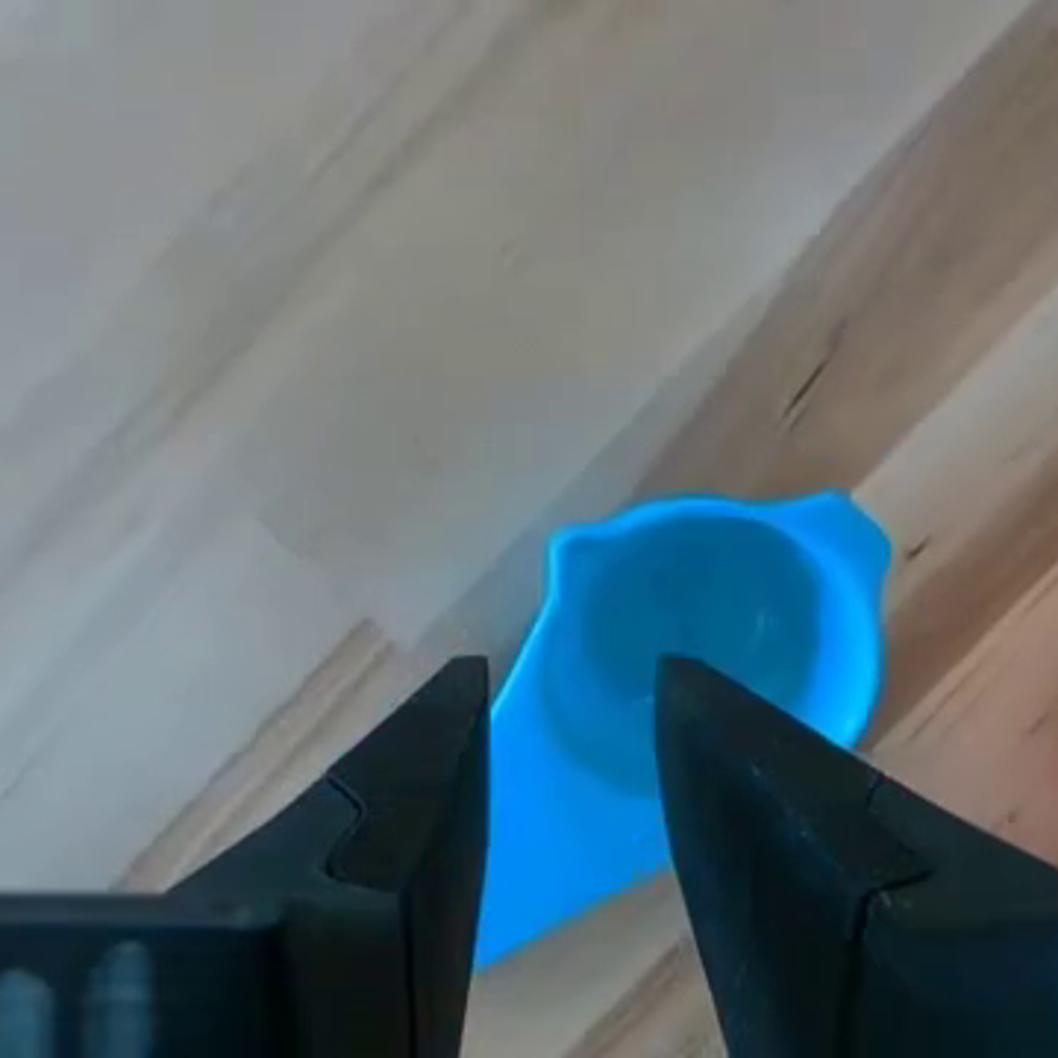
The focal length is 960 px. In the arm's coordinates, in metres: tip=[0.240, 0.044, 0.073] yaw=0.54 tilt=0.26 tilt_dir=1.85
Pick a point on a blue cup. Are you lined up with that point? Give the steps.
Blue cup: pixel (730, 583)
Spot straight below the gripper: (533, 610)
Offset right in the image ~ 0.038 m
Offset up in the image ~ 0.003 m
Image right, in the arm's axes = (cos(yaw), sin(yaw)) = (cos(0.54), sin(0.54)) = (0.858, 0.514)
Image up, in the arm's axes = (-sin(yaw), cos(yaw)) = (-0.514, 0.858)
Move = offset right * image right + offset up * image up = 0.038 * (0.858, 0.514) + 0.003 * (-0.514, 0.858) = (0.031, 0.022) m
Target = tip + move = (0.240, 0.044) + (0.031, 0.022) = (0.271, 0.066) m
Length of the move = sqrt(0.031**2 + 0.022**2) = 0.038 m
Lined up (within 0.02 m)? 0.038 >= 0.02, so no
